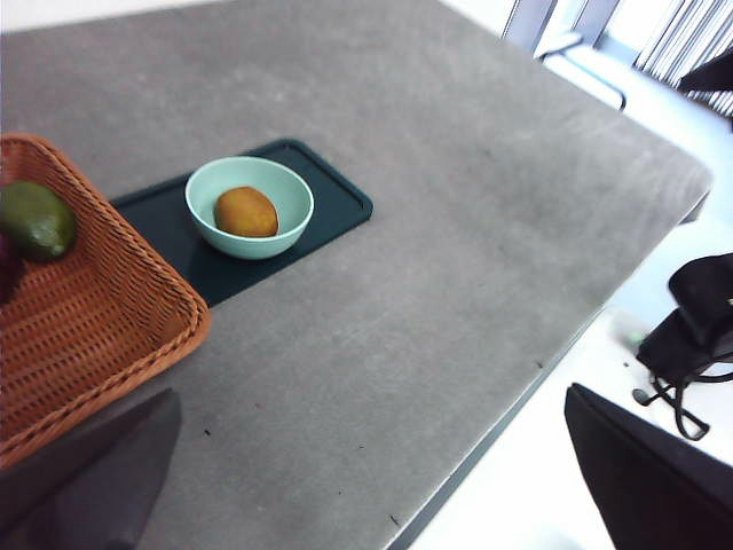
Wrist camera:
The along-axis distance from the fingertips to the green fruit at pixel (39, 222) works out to 0.308 m.
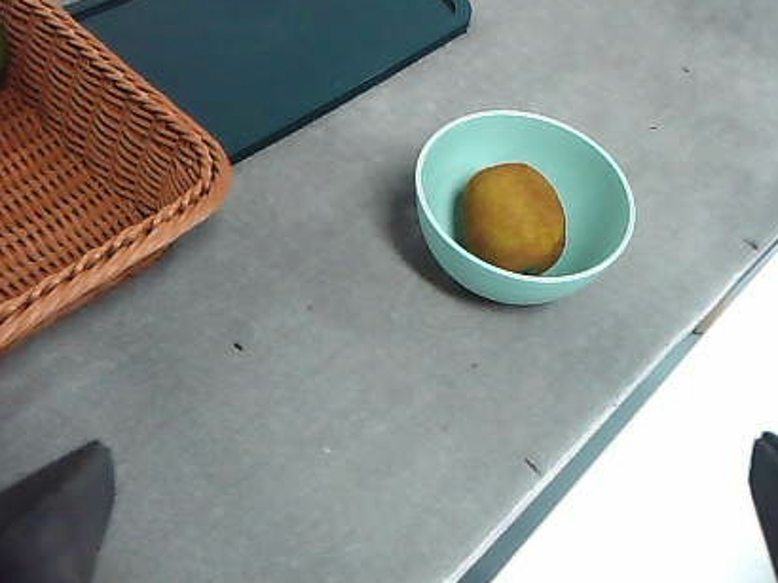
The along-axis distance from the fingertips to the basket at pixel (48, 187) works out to 0.338 m.
